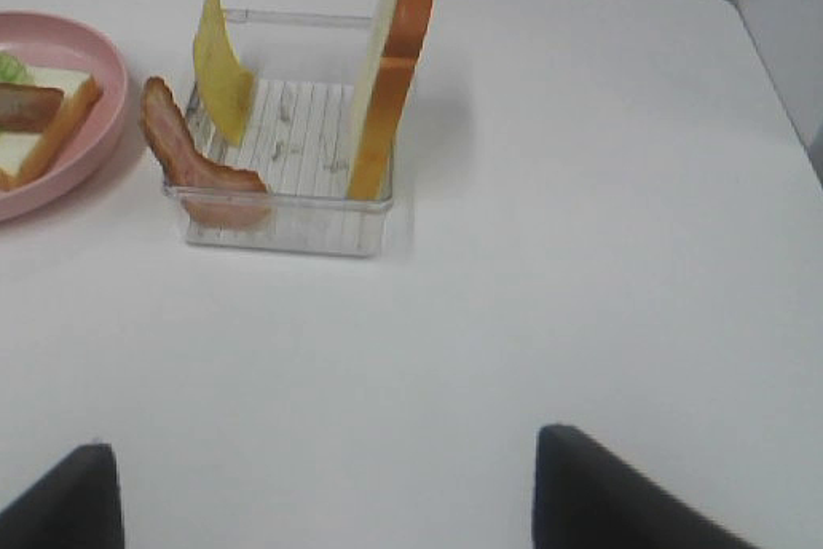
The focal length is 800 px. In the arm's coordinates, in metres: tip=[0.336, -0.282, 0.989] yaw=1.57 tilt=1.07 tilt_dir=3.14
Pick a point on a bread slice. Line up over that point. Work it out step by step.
Bread slice: pixel (377, 99)
Spot straight below the gripper: below the picture
Error right in the picture ≈ 0.041 m
Error up in the picture ≈ 0.307 m
Picture right, in the arm's axes = (cos(yaw), sin(yaw)) = (cos(1.57), sin(1.57)) = (0.001, 1.000)
Picture up, in the arm's axes = (-sin(yaw), cos(yaw)) = (-1.000, 0.001)
Move = error right * picture right + error up * picture up = 0.041 * (0.001, 1.000) + 0.307 * (-1.000, 0.001) = (-0.307, 0.041) m
Target = tip + move = (0.336, -0.282) + (-0.307, 0.041) = (0.029, -0.241) m
Length of the move = sqrt((-0.307)^2 + 0.041^2) = 0.310 m
Lined up already (within 0.02 m)? 0.310 >= 0.02, so no
